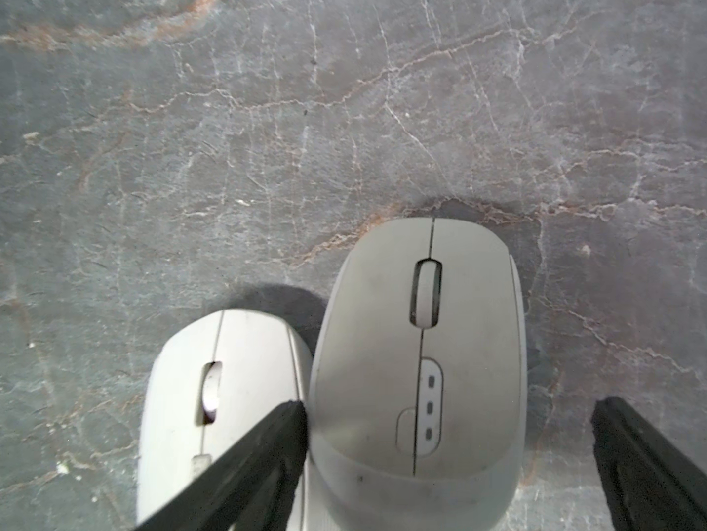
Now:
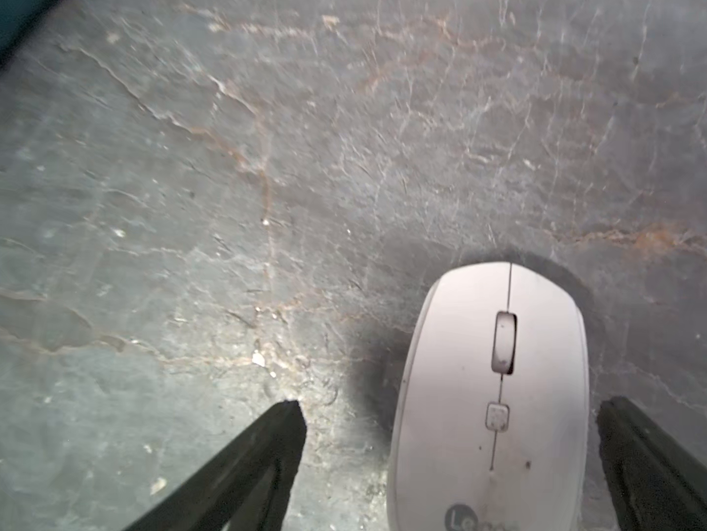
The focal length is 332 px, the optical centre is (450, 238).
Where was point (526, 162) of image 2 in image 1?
[240, 201]
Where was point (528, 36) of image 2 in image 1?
[208, 79]
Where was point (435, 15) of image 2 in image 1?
[119, 93]
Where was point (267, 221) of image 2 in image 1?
[32, 344]
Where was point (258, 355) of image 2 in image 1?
[61, 465]
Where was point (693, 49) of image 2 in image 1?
[364, 28]
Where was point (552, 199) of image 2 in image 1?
[273, 228]
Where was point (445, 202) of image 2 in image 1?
[178, 268]
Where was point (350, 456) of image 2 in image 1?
hidden
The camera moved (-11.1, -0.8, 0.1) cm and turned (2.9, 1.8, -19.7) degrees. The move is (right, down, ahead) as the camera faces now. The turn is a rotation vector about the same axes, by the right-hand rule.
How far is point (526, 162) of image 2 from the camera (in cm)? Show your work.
Match in image 1: (240, 201)
Lens distortion: small
With the camera's turn undone = (240, 201) rotated by (-2.9, -1.8, 19.7) degrees = (250, 146)
Shift in x = 250 - 526 = -276 px
Pixels from centre = 250 - 450 = -200 px
Depth = (focal length · move right - pixels from centre · move ahead) / shift = (332 · (-11.1) - (-200) · 0.1) / (-276) = (-3685.2 - (-20)) / (-276) = -3665.2 / (-276) = 13.3 cm
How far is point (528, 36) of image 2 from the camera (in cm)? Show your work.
Match in image 1: (208, 79)
Lens distortion: small, but non-square pixels can throw off triangulation
Estimated depth ≈ 13.7 cm
